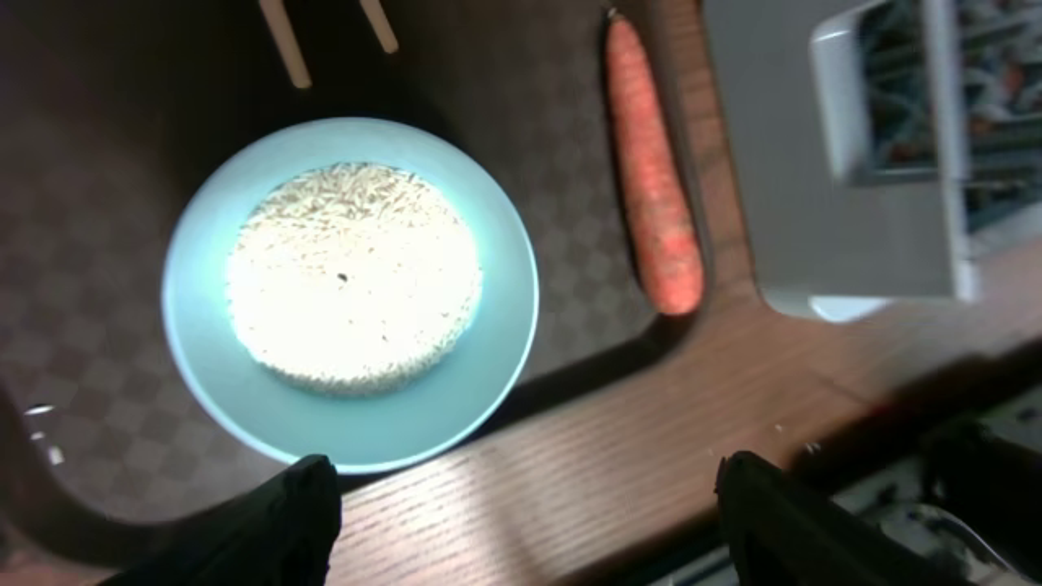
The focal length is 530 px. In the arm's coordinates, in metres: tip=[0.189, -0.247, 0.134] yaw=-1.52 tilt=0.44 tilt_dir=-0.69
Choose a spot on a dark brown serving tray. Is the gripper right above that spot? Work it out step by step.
Dark brown serving tray: pixel (490, 80)
Spot straight below the gripper: (425, 333)
Error right in the picture ~ 0.029 m
Error up in the picture ~ 0.106 m
Picture right, in the arm's axes = (cos(yaw), sin(yaw)) = (cos(-1.52), sin(-1.52)) = (0.051, -0.999)
Picture up, in the arm's axes = (-sin(yaw), cos(yaw)) = (0.999, 0.051)
Move = error right * picture right + error up * picture up = 0.029 * (0.051, -0.999) + 0.106 * (0.999, 0.051) = (0.107, -0.024) m
Goal = tip + move = (0.189, -0.247) + (0.107, -0.024) = (0.296, -0.271) m
Distance to move = sqrt(0.107**2 + (-0.024)**2) = 0.110 m
Lined up (within 0.02 m)? 0.110 >= 0.02, so no
